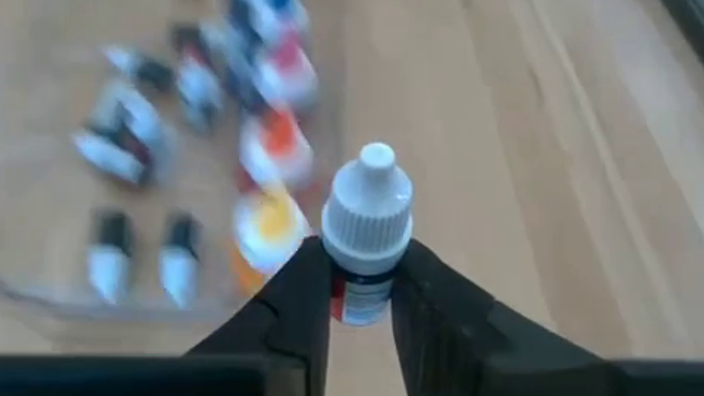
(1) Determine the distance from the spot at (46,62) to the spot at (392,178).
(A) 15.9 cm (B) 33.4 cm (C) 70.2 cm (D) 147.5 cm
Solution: B
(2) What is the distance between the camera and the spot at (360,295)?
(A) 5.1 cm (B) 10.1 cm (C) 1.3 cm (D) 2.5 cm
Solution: B
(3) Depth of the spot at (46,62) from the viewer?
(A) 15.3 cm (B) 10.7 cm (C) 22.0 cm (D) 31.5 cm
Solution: D
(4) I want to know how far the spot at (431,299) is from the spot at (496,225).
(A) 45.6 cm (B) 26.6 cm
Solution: B
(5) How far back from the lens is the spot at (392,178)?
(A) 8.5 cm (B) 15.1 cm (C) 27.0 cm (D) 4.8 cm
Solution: A
